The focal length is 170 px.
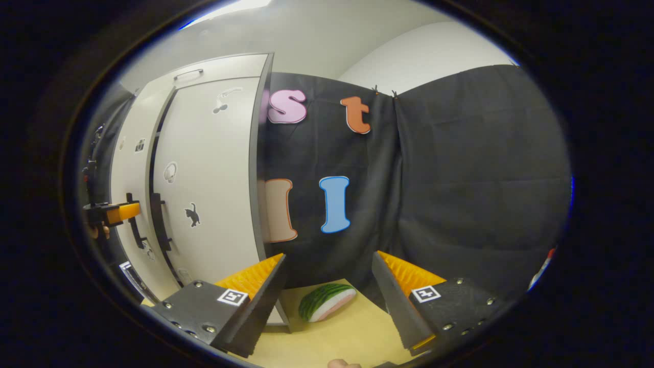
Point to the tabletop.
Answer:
[337, 337]

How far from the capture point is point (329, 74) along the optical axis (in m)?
2.092

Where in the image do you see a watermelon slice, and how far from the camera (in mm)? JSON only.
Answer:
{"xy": [325, 301], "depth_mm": 448}

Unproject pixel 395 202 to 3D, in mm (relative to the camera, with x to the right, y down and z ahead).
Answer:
(404, 98, 924)

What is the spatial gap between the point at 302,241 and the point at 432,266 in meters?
0.734

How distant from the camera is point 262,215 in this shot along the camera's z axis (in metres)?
0.362

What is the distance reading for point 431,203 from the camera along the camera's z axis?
75.1cm

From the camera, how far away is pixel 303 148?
0.741 metres

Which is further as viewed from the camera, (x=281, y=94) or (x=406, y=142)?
(x=406, y=142)

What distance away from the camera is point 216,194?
0.924ft

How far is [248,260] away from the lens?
30.1 centimetres

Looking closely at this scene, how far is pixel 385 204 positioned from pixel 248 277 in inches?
36.10

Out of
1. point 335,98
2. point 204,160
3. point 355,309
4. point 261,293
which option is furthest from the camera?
point 335,98

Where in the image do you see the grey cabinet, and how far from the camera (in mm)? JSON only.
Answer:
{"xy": [214, 204], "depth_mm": 279}

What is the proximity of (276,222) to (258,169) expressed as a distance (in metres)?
0.386

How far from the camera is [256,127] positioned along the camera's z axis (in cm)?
31.8

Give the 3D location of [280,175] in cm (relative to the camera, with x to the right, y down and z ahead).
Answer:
(-21.0, -6.4, 69.6)

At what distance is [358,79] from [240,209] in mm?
2076

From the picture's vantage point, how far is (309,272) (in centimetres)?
77.7

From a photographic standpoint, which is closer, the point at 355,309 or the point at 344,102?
the point at 355,309
